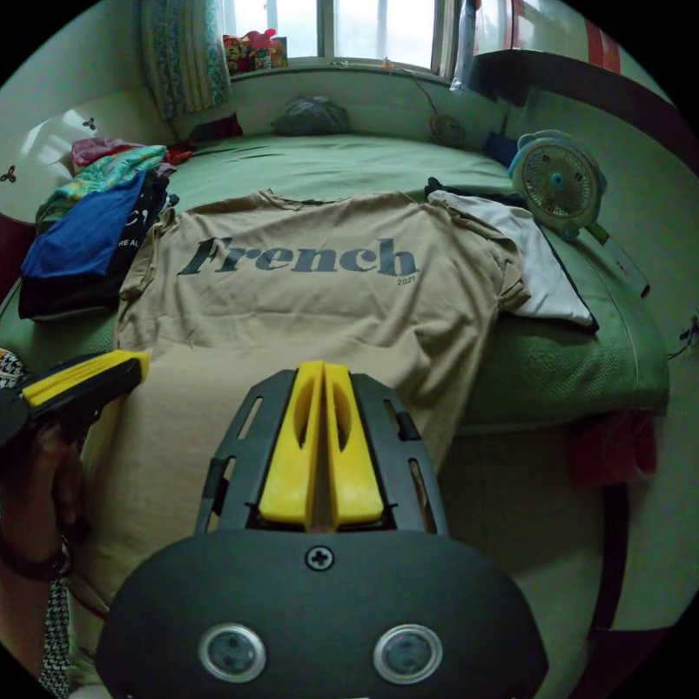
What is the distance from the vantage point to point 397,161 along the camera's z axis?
72.8 cm

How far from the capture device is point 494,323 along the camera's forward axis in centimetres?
27.6

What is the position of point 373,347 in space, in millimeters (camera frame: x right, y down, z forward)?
(26, -2, 260)

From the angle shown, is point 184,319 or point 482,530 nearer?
point 184,319

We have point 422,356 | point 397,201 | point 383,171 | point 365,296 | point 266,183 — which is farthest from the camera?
point 383,171

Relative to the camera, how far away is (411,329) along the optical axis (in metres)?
0.276

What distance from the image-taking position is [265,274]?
0.328 m

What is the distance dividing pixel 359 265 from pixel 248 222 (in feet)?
0.809

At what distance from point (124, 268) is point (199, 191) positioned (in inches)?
14.93

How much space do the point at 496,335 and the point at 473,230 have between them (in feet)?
0.591

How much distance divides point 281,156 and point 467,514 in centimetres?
136.8

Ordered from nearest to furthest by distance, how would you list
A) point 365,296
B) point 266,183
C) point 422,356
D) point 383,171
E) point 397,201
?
1. point 422,356
2. point 365,296
3. point 397,201
4. point 266,183
5. point 383,171

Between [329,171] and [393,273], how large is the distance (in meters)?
0.473

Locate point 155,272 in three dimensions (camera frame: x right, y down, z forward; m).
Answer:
(-0.340, -0.148, 0.338)

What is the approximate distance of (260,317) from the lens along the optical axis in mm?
288

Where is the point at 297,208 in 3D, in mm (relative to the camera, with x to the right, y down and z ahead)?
(-97, -280, 434)

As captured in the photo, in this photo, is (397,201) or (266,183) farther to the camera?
(266,183)

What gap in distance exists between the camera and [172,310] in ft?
0.970

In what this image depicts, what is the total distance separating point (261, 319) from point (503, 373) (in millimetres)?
316

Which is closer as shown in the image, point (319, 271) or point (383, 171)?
point (319, 271)

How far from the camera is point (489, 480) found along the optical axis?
25.38 inches

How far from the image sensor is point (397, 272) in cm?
33.2

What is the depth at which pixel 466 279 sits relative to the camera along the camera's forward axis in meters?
0.318
